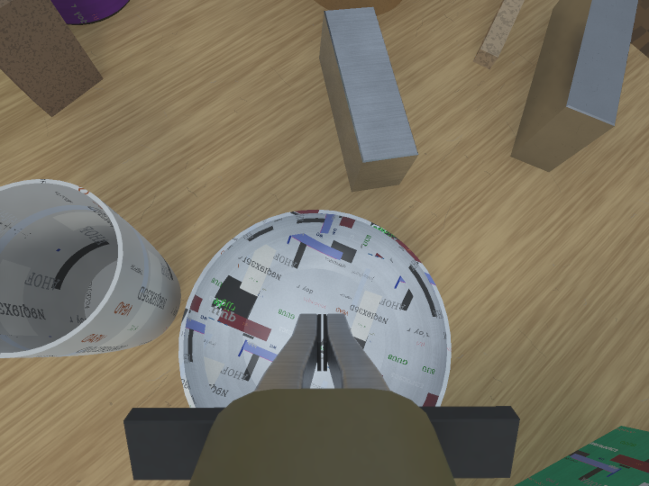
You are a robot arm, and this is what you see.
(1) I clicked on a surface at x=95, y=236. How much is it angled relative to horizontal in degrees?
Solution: 86 deg
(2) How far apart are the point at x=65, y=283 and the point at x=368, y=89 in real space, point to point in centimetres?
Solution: 21 cm
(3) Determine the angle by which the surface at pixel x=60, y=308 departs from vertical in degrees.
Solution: 5 deg
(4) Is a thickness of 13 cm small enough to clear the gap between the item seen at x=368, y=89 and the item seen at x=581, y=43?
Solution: no
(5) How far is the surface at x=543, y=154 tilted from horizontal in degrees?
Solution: 90 deg
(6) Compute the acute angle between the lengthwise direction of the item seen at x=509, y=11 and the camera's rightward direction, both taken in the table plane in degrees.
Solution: 63 deg
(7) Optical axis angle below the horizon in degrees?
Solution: 73 deg
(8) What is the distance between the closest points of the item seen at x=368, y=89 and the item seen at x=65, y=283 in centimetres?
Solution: 12 cm
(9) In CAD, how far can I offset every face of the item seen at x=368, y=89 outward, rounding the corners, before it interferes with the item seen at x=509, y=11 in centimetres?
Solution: 9 cm
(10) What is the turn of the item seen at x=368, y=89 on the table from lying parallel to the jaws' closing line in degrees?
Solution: 79 deg
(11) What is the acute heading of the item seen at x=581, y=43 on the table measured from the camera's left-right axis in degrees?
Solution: 68 deg
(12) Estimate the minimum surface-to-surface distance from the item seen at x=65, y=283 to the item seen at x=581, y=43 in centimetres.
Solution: 25 cm
